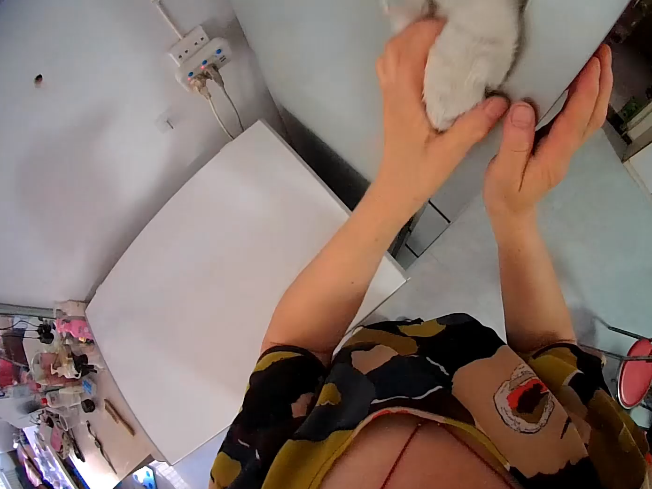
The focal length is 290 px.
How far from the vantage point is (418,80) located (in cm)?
15.7

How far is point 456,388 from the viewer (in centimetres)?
20.8

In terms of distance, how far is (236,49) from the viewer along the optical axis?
20.02 inches

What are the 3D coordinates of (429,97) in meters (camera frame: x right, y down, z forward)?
(0.064, -0.097, 0.162)

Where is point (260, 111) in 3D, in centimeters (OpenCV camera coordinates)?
(-18.5, -35.8, 71.2)

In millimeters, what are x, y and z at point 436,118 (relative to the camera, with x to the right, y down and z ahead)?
(73, -87, 174)

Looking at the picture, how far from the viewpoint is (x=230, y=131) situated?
2.297 ft

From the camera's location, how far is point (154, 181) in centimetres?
64.9

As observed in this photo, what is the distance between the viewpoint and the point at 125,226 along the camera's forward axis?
0.62 metres

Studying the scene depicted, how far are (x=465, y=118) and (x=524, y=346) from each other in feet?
0.88

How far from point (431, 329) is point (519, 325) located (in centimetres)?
14.5

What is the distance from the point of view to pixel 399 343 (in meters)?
0.37

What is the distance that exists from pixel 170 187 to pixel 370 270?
0.68 metres

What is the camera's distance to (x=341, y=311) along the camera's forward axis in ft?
0.96

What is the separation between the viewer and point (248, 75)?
603 millimetres
